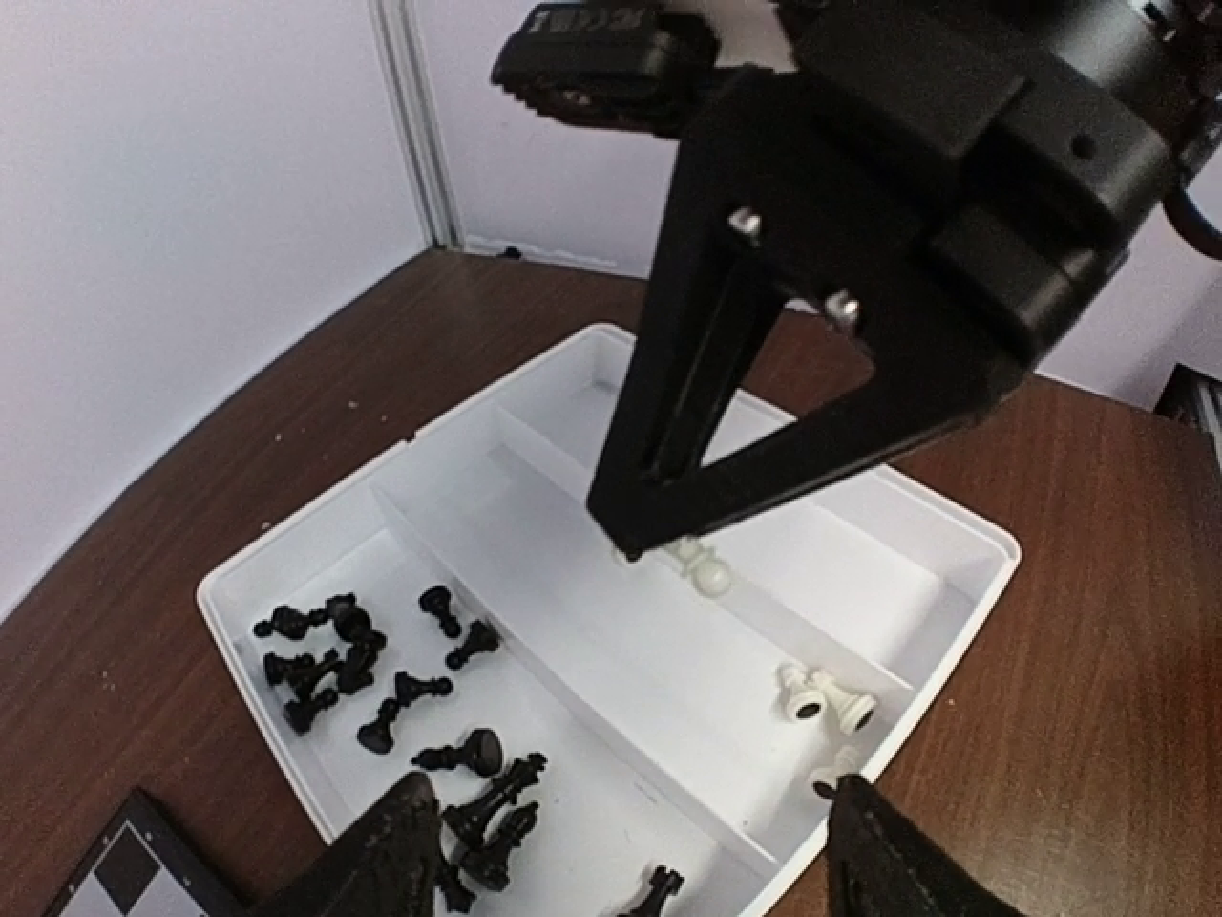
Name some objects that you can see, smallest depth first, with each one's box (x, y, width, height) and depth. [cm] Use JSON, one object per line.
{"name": "black chess piece", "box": [621, 865, 63, 52], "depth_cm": 19.0}
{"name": "black chess piece", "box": [460, 802, 78, 90], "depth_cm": 19.4}
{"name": "black chess piece", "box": [443, 753, 103, 95], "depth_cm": 20.5}
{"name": "white chess piece", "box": [810, 671, 66, 65], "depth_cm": 22.1}
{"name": "black chess piece", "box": [412, 728, 92, 50], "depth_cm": 22.3}
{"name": "white chess piece", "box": [779, 663, 48, 59], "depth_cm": 22.9}
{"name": "black chess piece", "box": [357, 697, 44, 58], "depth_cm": 23.3}
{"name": "black chess piece", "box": [283, 688, 55, 48], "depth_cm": 24.0}
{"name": "white plastic tray", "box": [199, 327, 821, 590], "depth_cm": 24.9}
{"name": "black chess piece", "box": [395, 671, 58, 38], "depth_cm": 24.9}
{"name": "black chess piece", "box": [284, 650, 60, 49], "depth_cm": 25.1}
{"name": "black chess piece", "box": [263, 653, 54, 33], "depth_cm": 25.6}
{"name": "black chess piece", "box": [336, 642, 42, 53], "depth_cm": 25.9}
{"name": "black chess piece", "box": [445, 621, 55, 50], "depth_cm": 26.6}
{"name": "black chess piece", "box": [325, 594, 51, 50], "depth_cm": 27.3}
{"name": "black chess piece", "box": [254, 606, 61, 34], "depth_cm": 27.4}
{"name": "black chess piece", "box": [418, 585, 44, 55], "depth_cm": 28.2}

